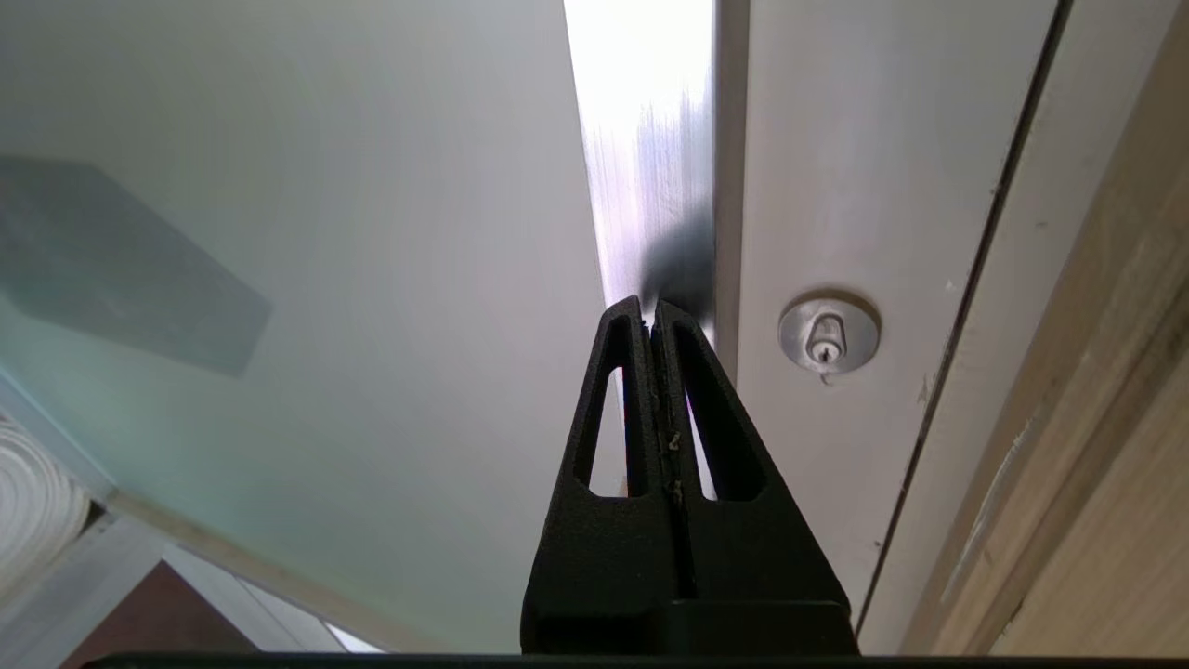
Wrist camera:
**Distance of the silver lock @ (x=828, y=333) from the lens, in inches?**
The camera sees the silver lock @ (x=828, y=333) at a depth of 11.8 in.

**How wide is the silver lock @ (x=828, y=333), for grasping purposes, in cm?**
Width-wise, the silver lock @ (x=828, y=333) comes in at 4.8 cm.

